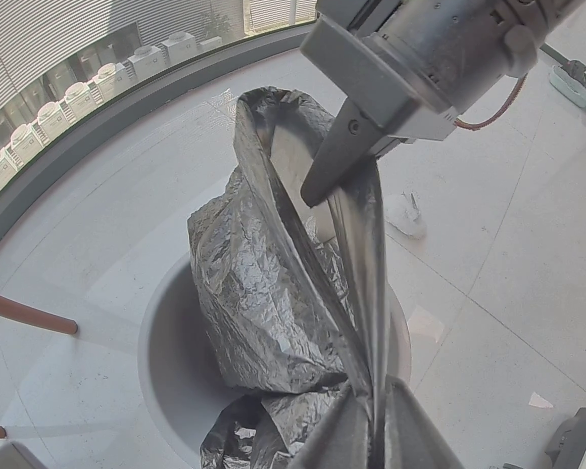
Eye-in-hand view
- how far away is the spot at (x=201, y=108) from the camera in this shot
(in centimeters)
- 77.2 centimetres
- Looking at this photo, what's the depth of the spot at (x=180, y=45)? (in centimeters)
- 69.9 centimetres
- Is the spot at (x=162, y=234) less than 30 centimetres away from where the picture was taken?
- No
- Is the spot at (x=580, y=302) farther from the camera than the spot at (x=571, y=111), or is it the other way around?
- The spot at (x=571, y=111)
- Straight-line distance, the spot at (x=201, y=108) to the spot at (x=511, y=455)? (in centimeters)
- 114.9 centimetres
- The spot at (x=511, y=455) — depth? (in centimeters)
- 27.8 centimetres
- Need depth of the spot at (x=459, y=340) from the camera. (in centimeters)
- 41.3 centimetres
